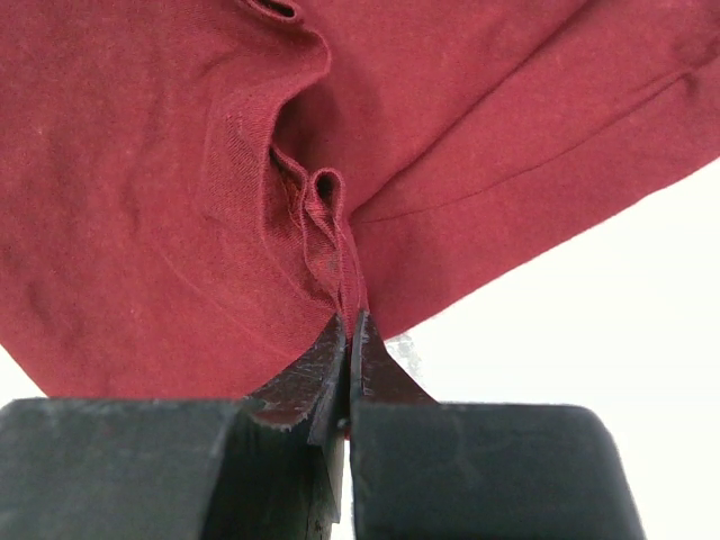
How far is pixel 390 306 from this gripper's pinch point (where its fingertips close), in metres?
0.072

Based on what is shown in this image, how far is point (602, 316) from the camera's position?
24.1 centimetres

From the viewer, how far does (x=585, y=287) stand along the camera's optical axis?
9.35 inches

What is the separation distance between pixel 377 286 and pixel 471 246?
0.051 meters

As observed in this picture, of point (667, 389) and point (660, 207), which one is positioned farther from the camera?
point (667, 389)

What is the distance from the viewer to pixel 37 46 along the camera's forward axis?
196 mm

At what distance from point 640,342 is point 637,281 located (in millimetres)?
36

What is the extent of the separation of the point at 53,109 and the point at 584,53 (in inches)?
9.87

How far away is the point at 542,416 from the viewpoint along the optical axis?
3.3cm

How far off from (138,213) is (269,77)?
0.090 m

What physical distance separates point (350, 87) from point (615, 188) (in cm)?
13.9

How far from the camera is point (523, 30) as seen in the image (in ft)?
0.649

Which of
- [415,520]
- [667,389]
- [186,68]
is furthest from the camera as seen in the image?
[667,389]

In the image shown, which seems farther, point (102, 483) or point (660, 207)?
point (660, 207)

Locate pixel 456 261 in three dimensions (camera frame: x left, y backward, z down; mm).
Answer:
(-43, -221, -3)

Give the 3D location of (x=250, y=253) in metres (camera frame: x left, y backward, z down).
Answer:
(0.056, -0.209, -0.007)

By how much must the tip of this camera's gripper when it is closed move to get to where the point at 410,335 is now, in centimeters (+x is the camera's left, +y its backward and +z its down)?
(-2.7, -8.5, 1.8)

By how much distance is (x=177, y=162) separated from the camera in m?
0.208

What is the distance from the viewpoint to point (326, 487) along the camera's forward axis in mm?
67

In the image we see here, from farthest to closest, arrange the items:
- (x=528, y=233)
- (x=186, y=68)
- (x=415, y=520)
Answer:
(x=528, y=233), (x=186, y=68), (x=415, y=520)

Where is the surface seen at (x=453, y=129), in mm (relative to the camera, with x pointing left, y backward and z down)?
(-41, -212, -66)

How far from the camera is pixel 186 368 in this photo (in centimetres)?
22.4

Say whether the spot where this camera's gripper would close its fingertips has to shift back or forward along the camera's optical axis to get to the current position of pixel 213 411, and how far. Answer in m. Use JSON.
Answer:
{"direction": "back", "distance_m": 0.116}

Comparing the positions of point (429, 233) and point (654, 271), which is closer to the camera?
point (429, 233)

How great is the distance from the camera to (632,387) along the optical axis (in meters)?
0.251

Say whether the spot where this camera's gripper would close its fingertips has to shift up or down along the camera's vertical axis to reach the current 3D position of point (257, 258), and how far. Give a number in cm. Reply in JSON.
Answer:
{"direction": "up", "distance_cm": 2.3}

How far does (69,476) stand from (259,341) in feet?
0.636
